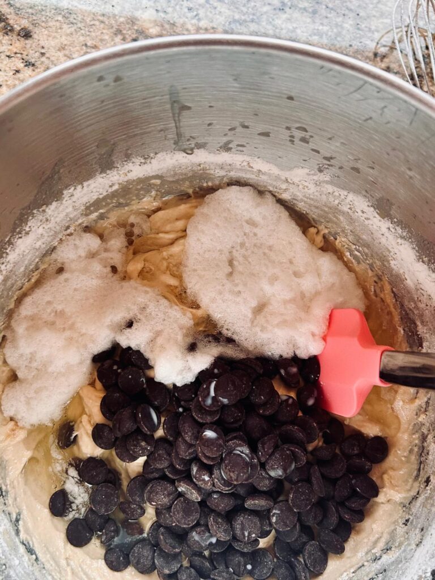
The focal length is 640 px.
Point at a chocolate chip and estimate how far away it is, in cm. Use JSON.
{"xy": [239, 464], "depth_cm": 30.2}
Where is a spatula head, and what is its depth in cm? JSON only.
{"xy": [348, 362], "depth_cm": 31.0}
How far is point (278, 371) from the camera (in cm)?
33.4
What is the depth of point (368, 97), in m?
0.252
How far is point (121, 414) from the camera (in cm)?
31.9
